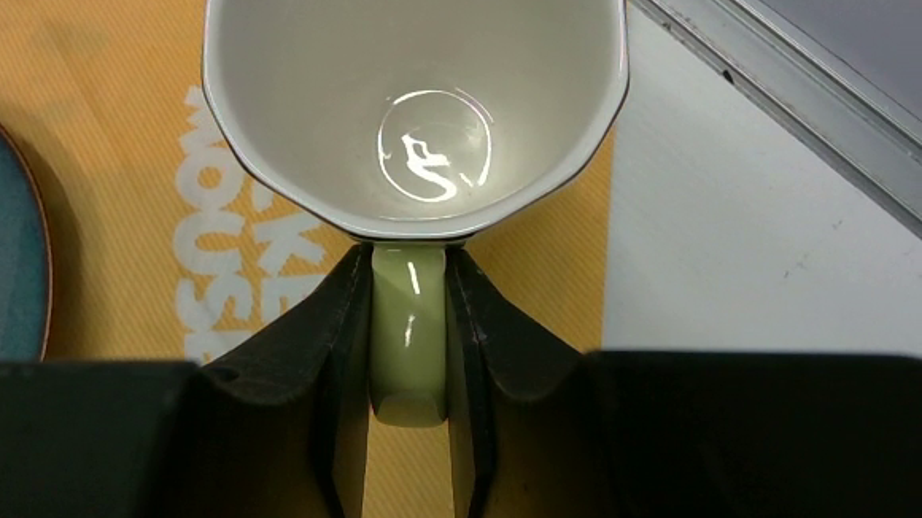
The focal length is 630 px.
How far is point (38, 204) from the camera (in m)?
0.22
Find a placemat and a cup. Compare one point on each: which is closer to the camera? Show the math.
Placemat: at (58, 13), depth: about 28.4 cm
Cup: at (415, 69), depth: about 15.8 cm
Comparison: 15.8 < 28.4
Closer: cup
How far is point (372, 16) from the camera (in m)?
0.15
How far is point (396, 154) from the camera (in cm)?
15.6
